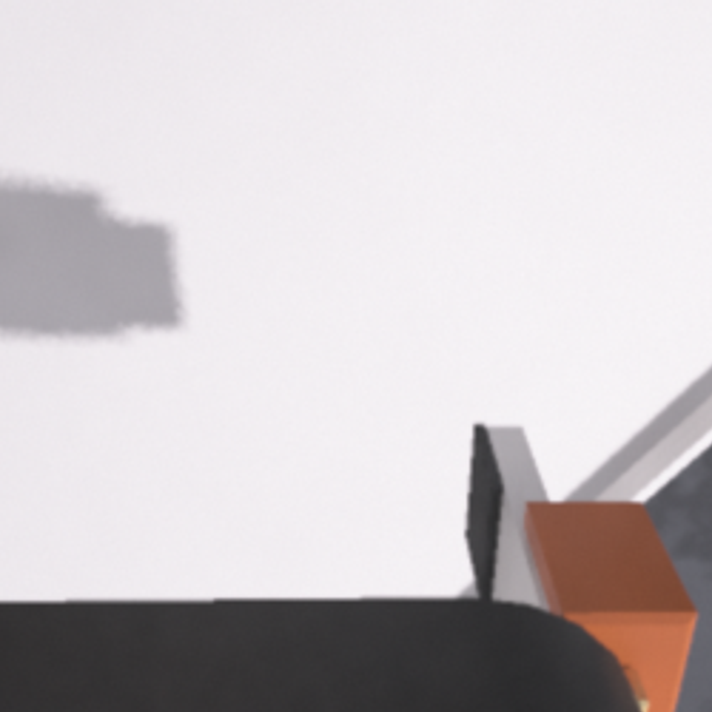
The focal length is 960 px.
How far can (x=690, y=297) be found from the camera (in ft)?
0.77

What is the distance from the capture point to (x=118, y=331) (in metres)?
0.23

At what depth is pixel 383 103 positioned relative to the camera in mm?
214

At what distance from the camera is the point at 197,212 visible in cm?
22.2

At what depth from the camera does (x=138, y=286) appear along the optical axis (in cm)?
22.9
